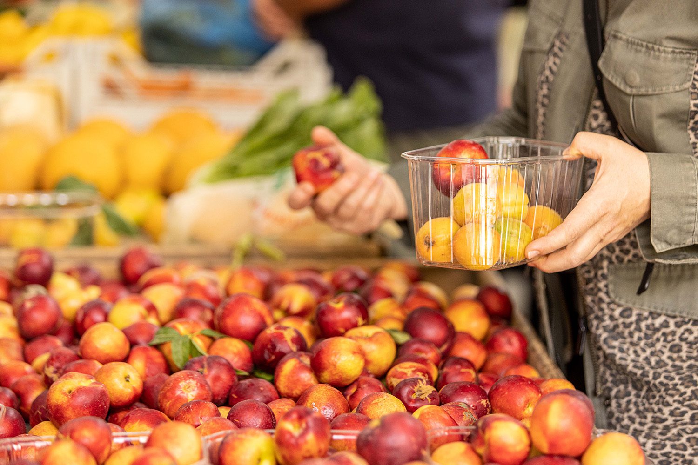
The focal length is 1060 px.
Pick the nearer of the blurred yellow fruit seen at (83, 163) and the white plastic crate seen at (173, 86). -> the blurred yellow fruit
Can you tell how far the green leafy vegetable seen at (297, 131) is from the camera? -> 5.4 ft
At what distance from the camera does the clear plastic punnet seen at (488, 199) appear? -> 3.2 ft
Which one is more distant from the lens: point (221, 203) or the red nectarine in punnet seen at (562, 424)? -> point (221, 203)
Please tell me whether point (44, 120) or point (582, 353) is farther from the camera. -> point (44, 120)
Say the depth of point (622, 61). -> 3.5 ft
Give an estimate of the distance between the clear plastic punnet seen at (488, 199) and the blurred yellow fruit seen at (83, 163). -> 2.9 ft
